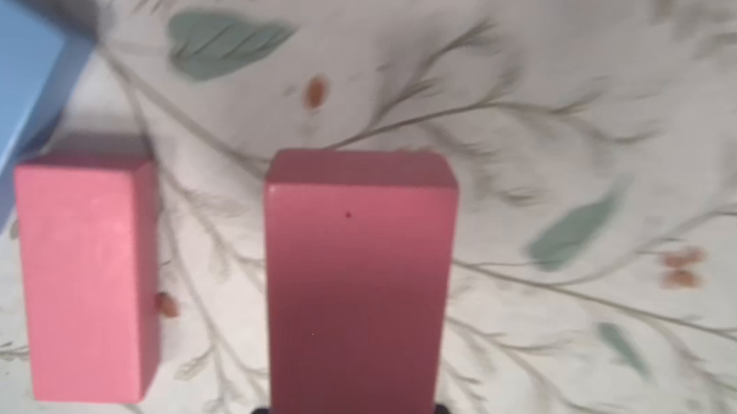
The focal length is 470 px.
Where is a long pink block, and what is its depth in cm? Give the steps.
Location: (362, 210)
Edges: (269, 325), (442, 325)
Apparent size = 442 − 269 = 173 px
True size ≈ 2.9 cm
Depth = focal length × true size / apparent size = 470 × 2.9 / 173 = 7.9 cm
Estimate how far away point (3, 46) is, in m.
0.11
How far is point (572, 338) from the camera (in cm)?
14.3
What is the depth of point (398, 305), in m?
0.08
